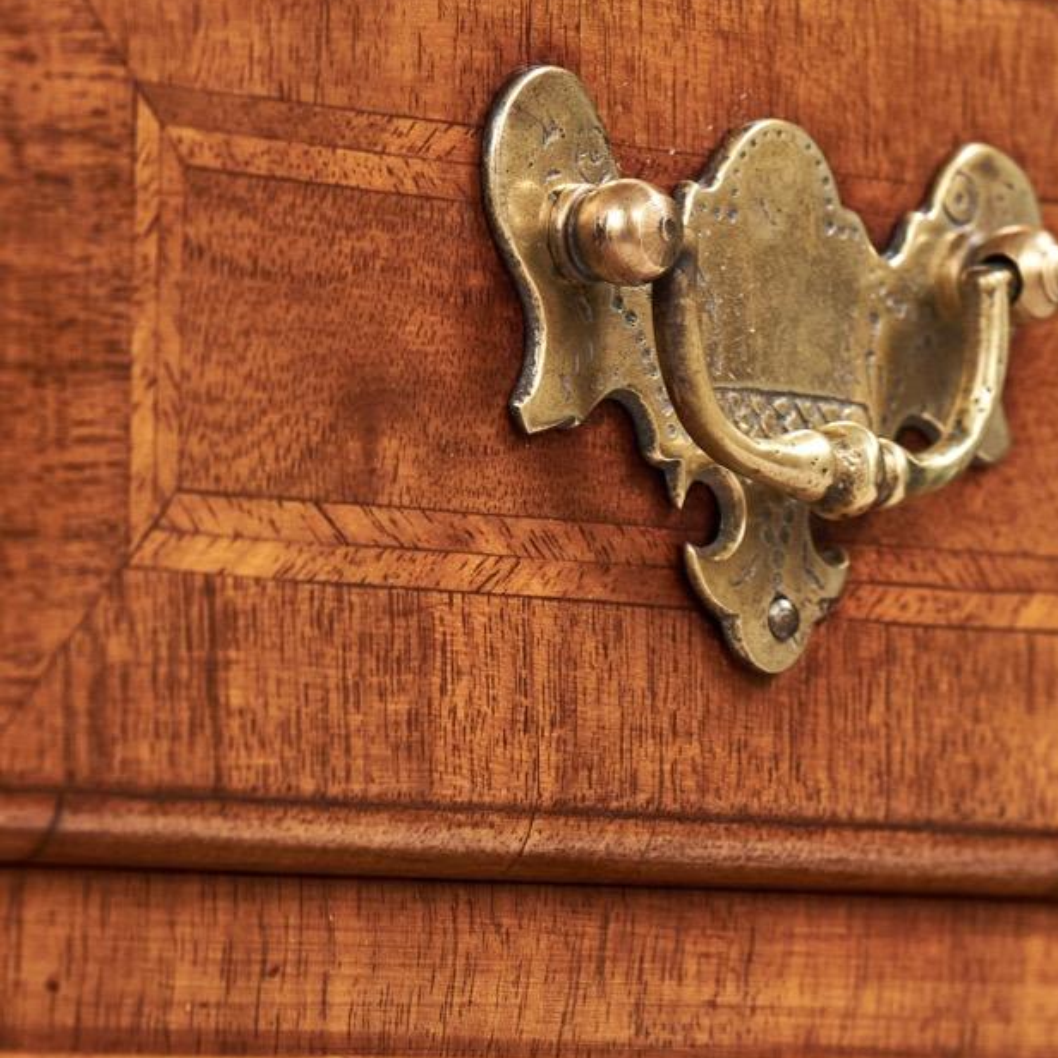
From the surface at column 289, row 306 to the tarnished brass hardware at column 765, row 332 it is 6.2 cm.
In this image, the depth of the surface at column 703, row 440 is roughly 67.6 cm.
The z-distance from the camera to the tarnished brass hardware at column 765, row 332 is 68.8 cm.
The distance between the lens and the surface at column 641, row 181 is 67.5 cm.
Judging by eye, the surface at column 289, row 306 is 65.6 cm from the camera.
Seen from the camera, the surface at column 320, row 294 lies at a depth of 65.8 cm.
